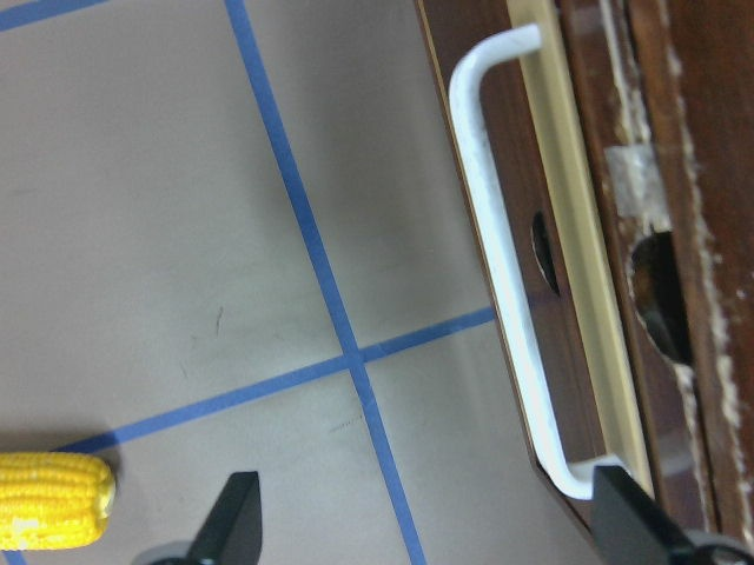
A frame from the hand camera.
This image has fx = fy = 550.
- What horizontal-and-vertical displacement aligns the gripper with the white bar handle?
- Just 0.027 metres to the right and 0.130 metres up.
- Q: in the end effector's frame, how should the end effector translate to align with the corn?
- Shift it 0.191 metres to the left and 0.073 metres down.
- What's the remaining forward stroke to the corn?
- Looks like 0.129 metres.
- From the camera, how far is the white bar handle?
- 0.170 metres, roughly.
